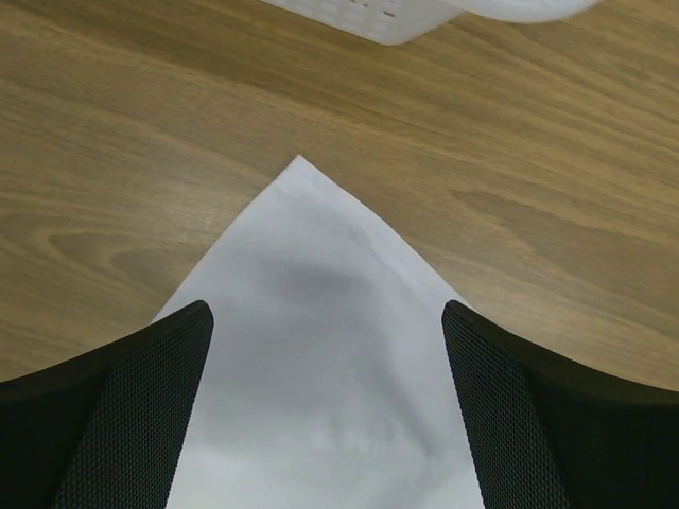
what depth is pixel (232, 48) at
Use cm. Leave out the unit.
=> 18.6
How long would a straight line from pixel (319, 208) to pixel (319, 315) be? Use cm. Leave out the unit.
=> 5.0
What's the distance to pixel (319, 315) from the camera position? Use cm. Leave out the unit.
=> 19.5
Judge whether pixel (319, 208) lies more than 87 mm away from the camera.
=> yes
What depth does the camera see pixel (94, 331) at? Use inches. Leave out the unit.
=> 7.2
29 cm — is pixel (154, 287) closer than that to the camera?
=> yes
